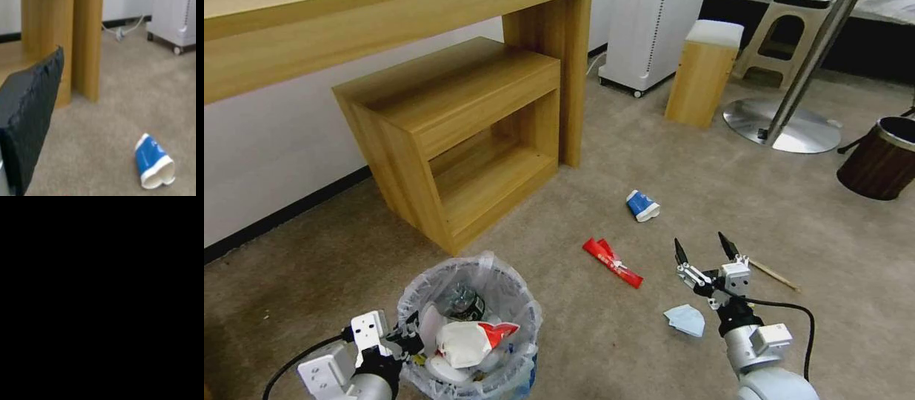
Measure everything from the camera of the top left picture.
Input: What's the actual width across the blue-white cup at x=153, y=162? (in centimeters)
Output: around 9.5cm
